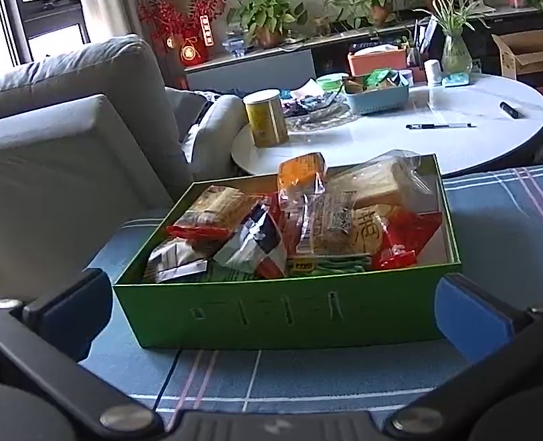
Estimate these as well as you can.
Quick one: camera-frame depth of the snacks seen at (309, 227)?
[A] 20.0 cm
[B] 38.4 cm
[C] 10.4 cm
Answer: [B] 38.4 cm
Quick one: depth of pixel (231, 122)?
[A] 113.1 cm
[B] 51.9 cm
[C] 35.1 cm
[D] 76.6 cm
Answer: [A] 113.1 cm
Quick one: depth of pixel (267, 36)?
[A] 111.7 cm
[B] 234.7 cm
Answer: [B] 234.7 cm
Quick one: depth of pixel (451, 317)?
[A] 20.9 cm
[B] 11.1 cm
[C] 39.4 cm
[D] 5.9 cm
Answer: [B] 11.1 cm
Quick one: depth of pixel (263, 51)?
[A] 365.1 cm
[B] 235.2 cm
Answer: [B] 235.2 cm
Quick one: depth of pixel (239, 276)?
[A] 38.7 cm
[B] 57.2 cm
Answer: [A] 38.7 cm
